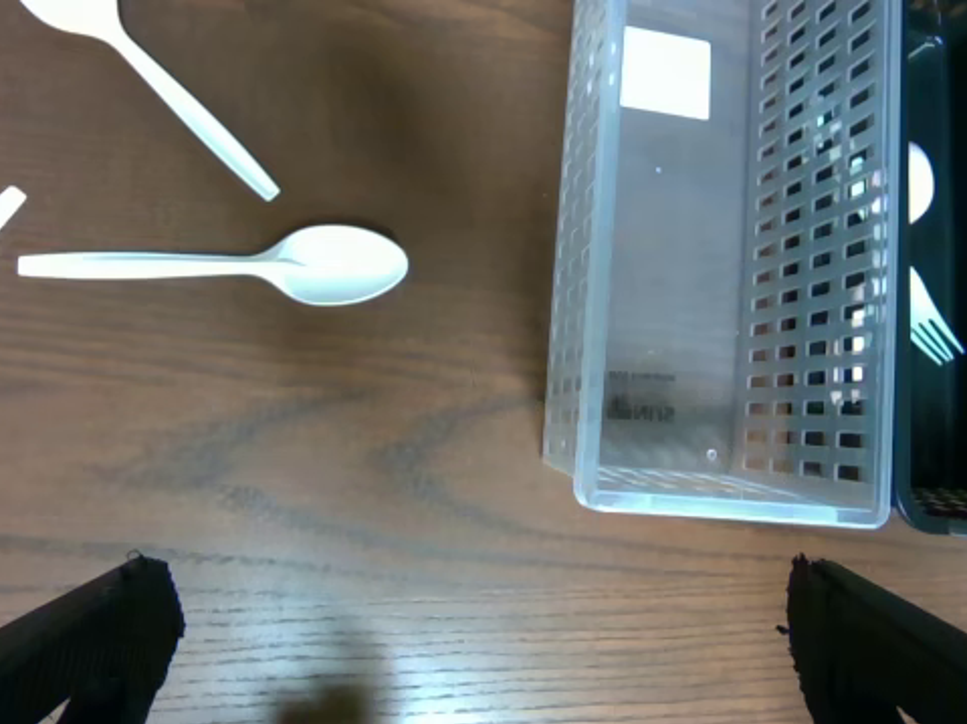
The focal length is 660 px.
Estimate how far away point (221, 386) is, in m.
0.29
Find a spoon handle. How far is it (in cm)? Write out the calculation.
Location: (202, 124)
Edges: (118, 39), (275, 196)
Size in pixels = √((275 − 118)² + (196 − 39)²) = 222 px
Physical size ≈ 10.0 cm
Depth = focal length × physical size ÷ size in pixels = 660 × 10.0 ÷ 222 = 29.7 cm
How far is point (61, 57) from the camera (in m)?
0.29
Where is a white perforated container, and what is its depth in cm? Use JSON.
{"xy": [719, 386], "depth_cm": 34.1}
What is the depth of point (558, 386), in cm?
30.1
